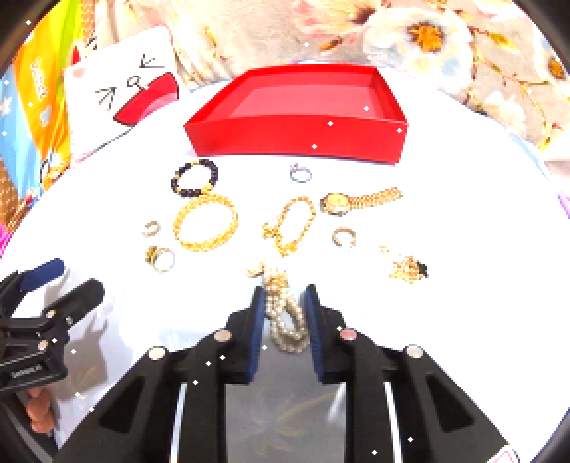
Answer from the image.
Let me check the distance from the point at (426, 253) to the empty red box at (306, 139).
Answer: 5.9 inches
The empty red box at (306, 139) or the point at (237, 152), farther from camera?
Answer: the point at (237, 152)
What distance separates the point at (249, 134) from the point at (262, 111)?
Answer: 4.9 inches
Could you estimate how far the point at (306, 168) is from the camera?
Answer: 8.1 inches
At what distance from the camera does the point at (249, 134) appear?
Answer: 8.2 inches
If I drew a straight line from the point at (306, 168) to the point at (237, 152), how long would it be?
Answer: 3.3 inches
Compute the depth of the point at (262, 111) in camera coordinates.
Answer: 11.7 inches
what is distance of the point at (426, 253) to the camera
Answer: 5.5 inches
